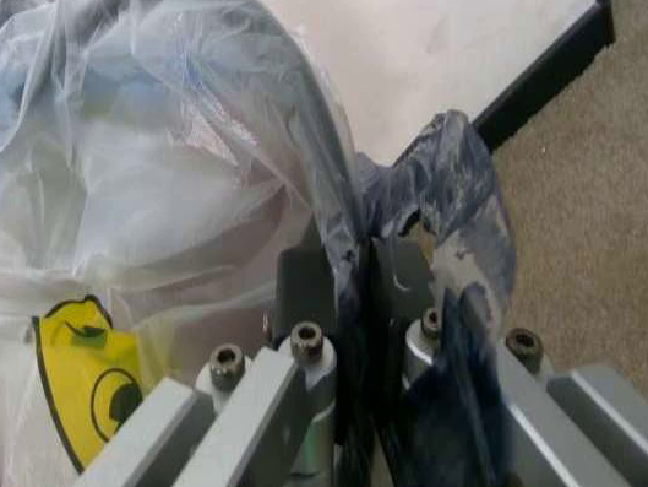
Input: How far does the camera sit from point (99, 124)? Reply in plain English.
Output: From the viewpoint of this photo, point (99, 124) is 6.0 inches away.
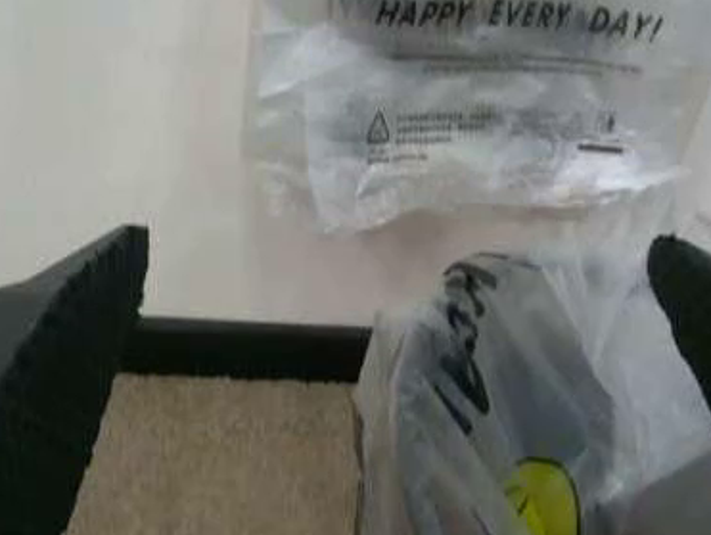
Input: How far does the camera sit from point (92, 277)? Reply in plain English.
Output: From the viewpoint of this photo, point (92, 277) is 3.9 inches away.
